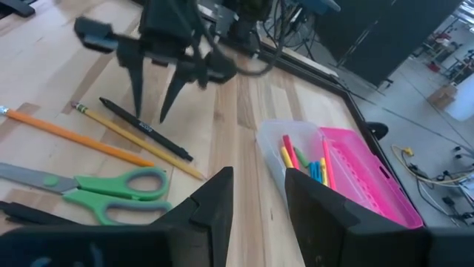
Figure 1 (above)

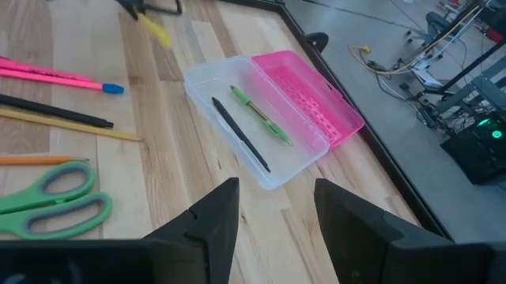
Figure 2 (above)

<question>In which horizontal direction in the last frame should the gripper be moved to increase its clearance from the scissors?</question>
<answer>right</answer>
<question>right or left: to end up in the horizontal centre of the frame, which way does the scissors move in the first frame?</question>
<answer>right</answer>
